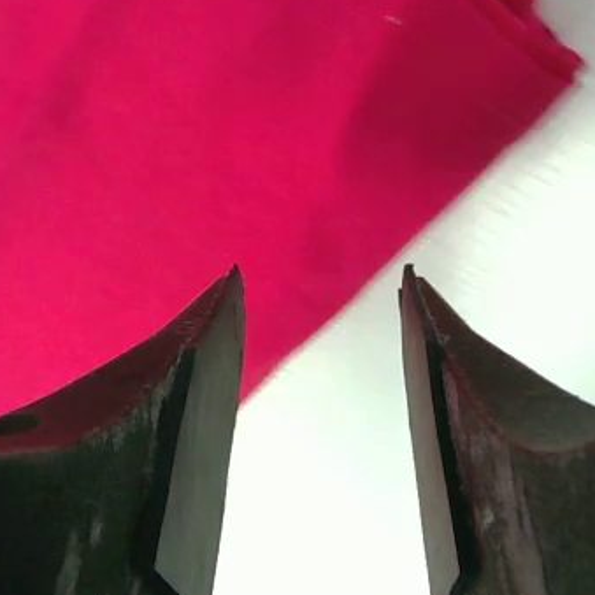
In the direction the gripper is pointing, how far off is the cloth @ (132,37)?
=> 8 centimeters
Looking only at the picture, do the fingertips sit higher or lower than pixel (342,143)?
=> lower
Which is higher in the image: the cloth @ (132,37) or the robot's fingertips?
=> the cloth @ (132,37)
